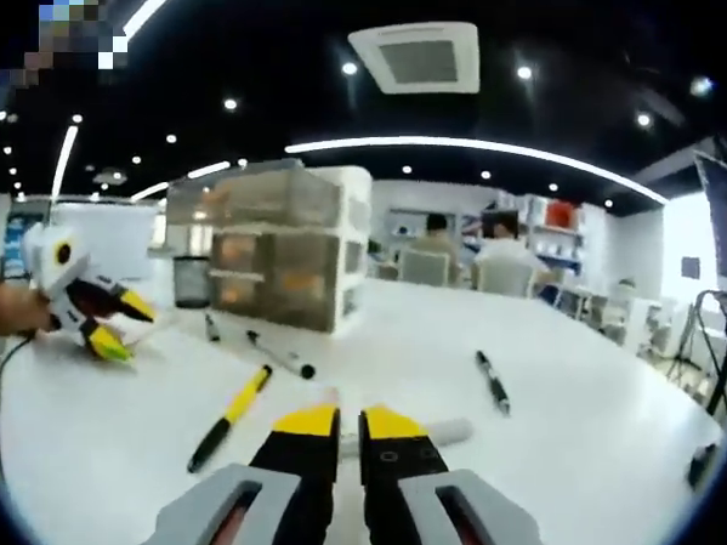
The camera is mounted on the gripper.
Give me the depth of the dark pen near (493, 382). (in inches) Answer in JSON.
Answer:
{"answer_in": 8.5}
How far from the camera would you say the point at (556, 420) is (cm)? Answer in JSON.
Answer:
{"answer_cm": 14.8}
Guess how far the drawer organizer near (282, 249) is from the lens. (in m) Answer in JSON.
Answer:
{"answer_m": 0.349}
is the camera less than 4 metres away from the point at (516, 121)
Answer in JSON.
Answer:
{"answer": true}
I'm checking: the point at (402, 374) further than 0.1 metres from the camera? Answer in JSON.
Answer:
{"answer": true}
